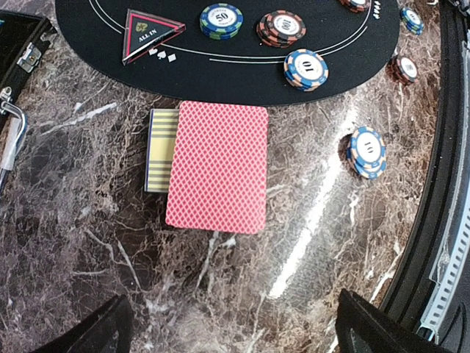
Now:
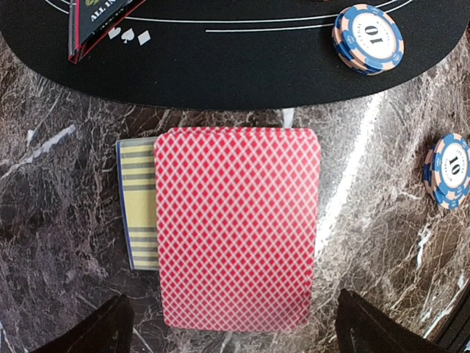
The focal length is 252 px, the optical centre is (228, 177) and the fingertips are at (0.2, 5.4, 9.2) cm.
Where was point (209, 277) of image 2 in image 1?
[203, 187]
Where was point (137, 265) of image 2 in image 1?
[150, 187]
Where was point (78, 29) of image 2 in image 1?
[129, 44]
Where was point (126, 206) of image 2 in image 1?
[151, 147]
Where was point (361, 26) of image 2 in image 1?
[300, 61]
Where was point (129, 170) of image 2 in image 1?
[157, 125]
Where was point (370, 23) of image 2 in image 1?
[306, 59]
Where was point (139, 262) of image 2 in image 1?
[152, 185]
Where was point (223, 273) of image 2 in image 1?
[212, 186]
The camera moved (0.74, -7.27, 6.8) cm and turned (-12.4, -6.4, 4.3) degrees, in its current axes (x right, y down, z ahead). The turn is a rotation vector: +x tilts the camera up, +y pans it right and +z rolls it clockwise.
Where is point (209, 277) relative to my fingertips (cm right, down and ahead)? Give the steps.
Match in image 1: (203, 187)
Lens distortion: small
Without the rotation = (203, 187) rotated by (12.4, 6.4, -4.3) degrees = (230, 133)
Shift in y = 133 - 277 = -144 px
Pixels from centre = 133 - 177 = -44 px
Depth = (focal length · move down - pixels from centre · move ahead) / shift = (252 · (-7.27) - (-44) · 6.8) / (-144) = (-1832.04 - (-299.2)) / (-144) = -1532.84 / (-144) = 10.6 cm
Right of the camera ≈ -0.8 cm
Down from the camera ≈ 4.4 cm
From the fingertips = (right, down, depth) - fingertips = (-0.8, 4.4, 10.6) - (0.2, 5.4, 9.2) = (-1.0, -1.0, 1.4) cm
If I closed now, would that point be between the fingertips? no
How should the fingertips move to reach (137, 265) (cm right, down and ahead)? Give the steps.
Match in image 1: (150, 187)
Lens distortion: large, but it mostly cancels out here
Without the rotation = (150, 187) rotated by (12.4, 6.4, -4.3) degrees = (178, 137)
Shift in y = 137 - 265 = -128 px
Pixels from centre = 137 - 177 = -40 px
Depth = (focal length · move down - pixels from centre · move ahead) / shift = (252 · (-7.27) - (-40) · 6.8) / (-128) = (-1832.04 - (-272)) / (-128) = -1560.04 / (-128) = 12.2 cm
Right of the camera ≈ -4.8 cm
Down from the camera ≈ 4.6 cm
From the fingertips = (right, down, depth) - fingertips = (-4.8, 4.6, 12.2) - (0.2, 5.4, 9.2) = (-5.0, -0.8, 3.0) cm
If I closed now, would that point be between the fingertips? no
